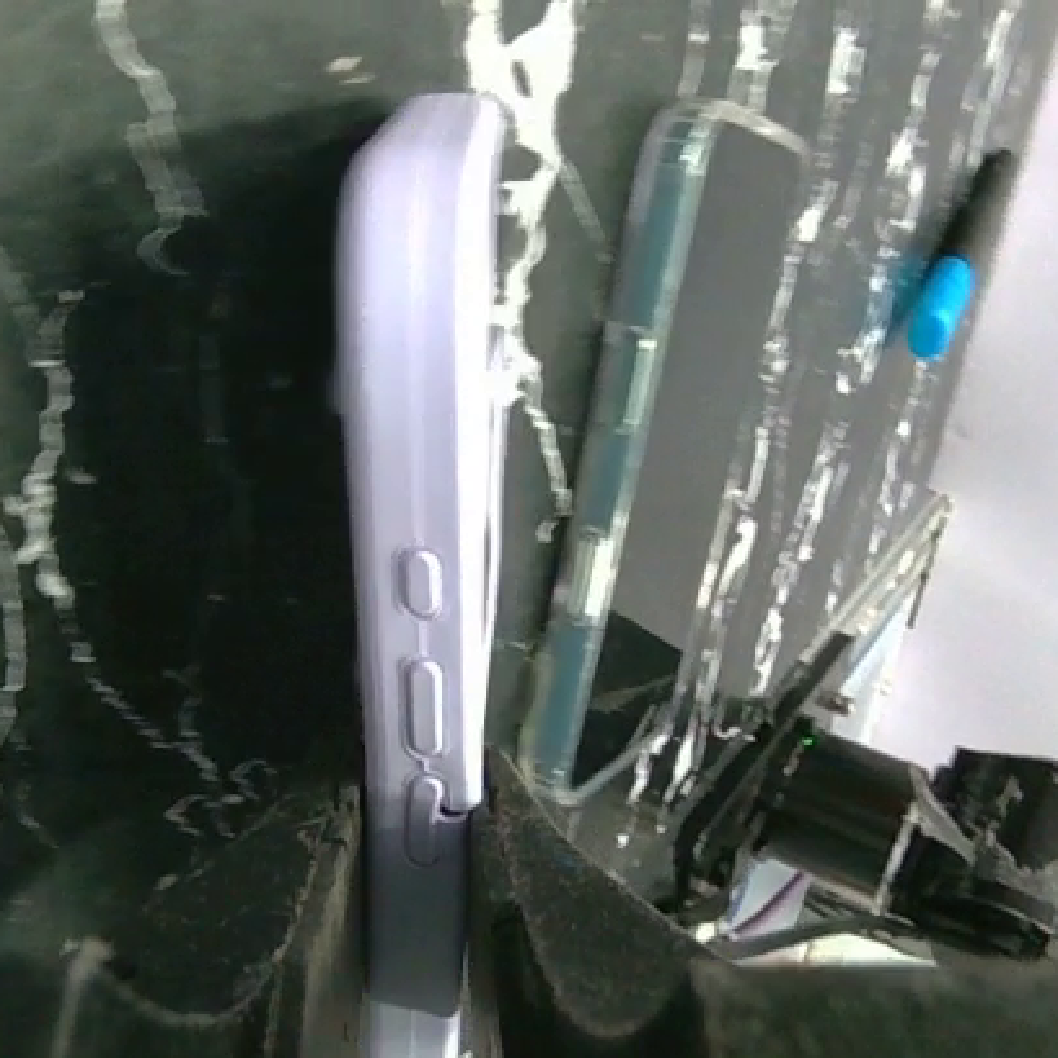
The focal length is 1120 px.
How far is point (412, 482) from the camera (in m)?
0.100
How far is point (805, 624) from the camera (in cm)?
48.5
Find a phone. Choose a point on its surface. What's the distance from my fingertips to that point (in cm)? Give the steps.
Where the fingertips would meet: pixel (414, 765), depth ≈ 14.9 cm
Phone: pixel (723, 166), depth ≈ 21.8 cm
Ahead = object depth − fingertip depth = 21.8 − 14.9 = 6.9 cm
Right of the fingertips ≈ 5.9 cm
Down from the fingertips ≈ -10.9 cm
Total distance = √(ahead² + right² + down²) = √(6.9² + 5.9² + (-10.9)²) = 14.2 cm
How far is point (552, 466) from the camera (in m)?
0.221
